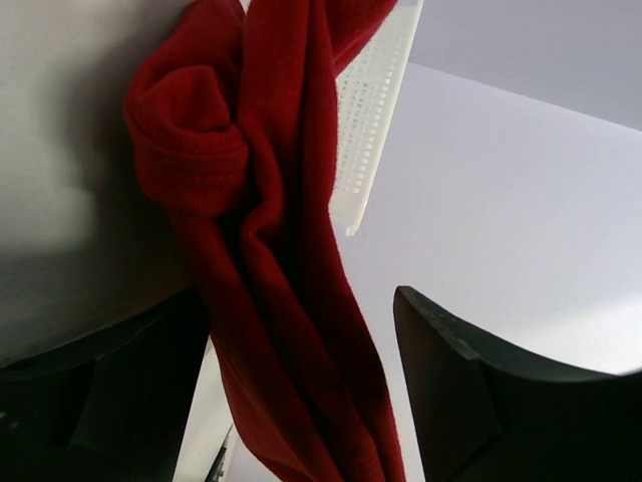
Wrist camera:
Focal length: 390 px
Q1. Along the viewing direction, how far away is the spot at (500, 201)?
a: 47cm b: 81cm
A1. b

Q2. Distance between the spot at (66, 214) and the spot at (122, 425) please
a: 1cm b: 5cm c: 2cm d: 3cm
A2. b

Q3. Estimate the camera's range to the spot at (122, 425).
a: 14cm b: 8cm
A3. b

Q4. depth check: the spot at (66, 214) vs the spot at (472, 74), which is farther
a: the spot at (472, 74) b: the spot at (66, 214)
A4. a

Q5. Out of the spot at (261, 216) and the spot at (495, 232), which one is the farther away?
a: the spot at (261, 216) b: the spot at (495, 232)
A5. b

Q6. From the camera, how far is the spot at (264, 169)?
a: 32cm b: 6cm c: 18cm d: 10cm
A6. d

Q7. Please estimate how far the spot at (495, 232) lies from the spot at (472, 74).
a: 48cm b: 32cm
A7. b

Q8. Not the pixel distance, the real one: how far is the spot at (500, 201) from the spot at (264, 169)?
a: 43cm b: 81cm c: 23cm d: 12cm
A8. b

